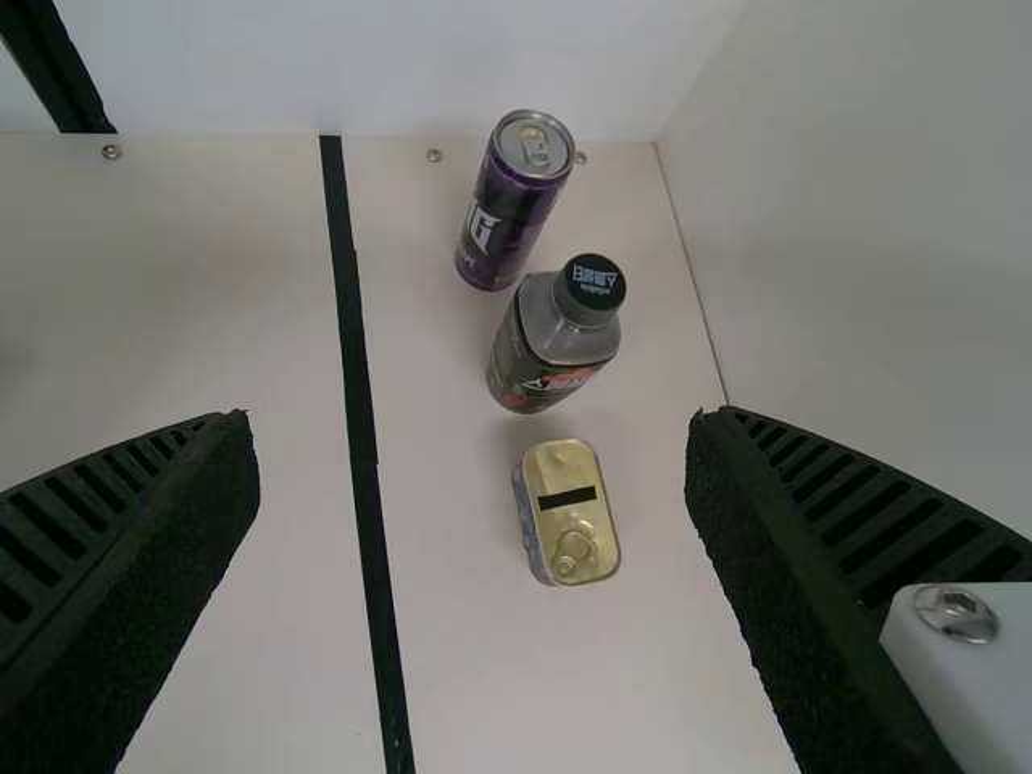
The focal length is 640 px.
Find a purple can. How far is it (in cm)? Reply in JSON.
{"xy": [528, 157], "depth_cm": 40.1}
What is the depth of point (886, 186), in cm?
38.5
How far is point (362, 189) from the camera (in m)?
0.538
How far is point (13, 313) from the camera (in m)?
0.438
